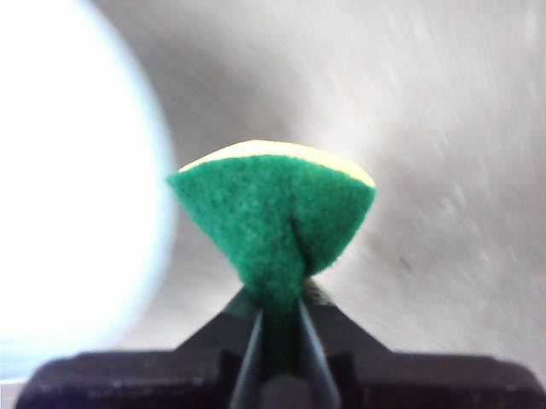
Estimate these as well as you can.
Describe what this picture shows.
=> A dark gripper holds a green and yellow sponge over a grey surface, with a bright white plate-like object on the left.
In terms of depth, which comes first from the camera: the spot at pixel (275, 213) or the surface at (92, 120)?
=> The spot at pixel (275, 213), by the look of it.
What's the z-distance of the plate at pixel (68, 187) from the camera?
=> Roughly 28.3 cm from the viewpoint.
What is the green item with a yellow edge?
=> It looks like a sponge pinched in the middle.
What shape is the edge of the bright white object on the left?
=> Curved, like part of a circle
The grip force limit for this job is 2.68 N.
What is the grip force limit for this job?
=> The grip force limit is 2.68 N.
